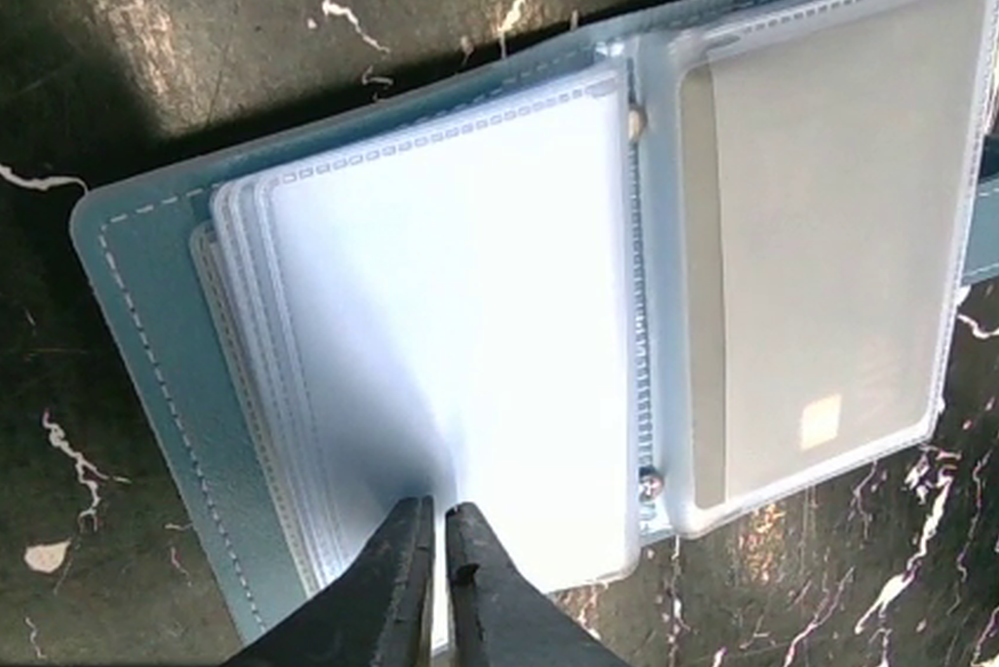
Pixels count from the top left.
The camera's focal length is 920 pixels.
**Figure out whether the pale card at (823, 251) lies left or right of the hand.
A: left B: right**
B

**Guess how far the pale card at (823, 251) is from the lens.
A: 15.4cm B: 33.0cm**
A

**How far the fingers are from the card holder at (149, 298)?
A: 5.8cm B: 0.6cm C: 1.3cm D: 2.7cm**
A

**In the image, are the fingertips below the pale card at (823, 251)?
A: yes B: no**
A

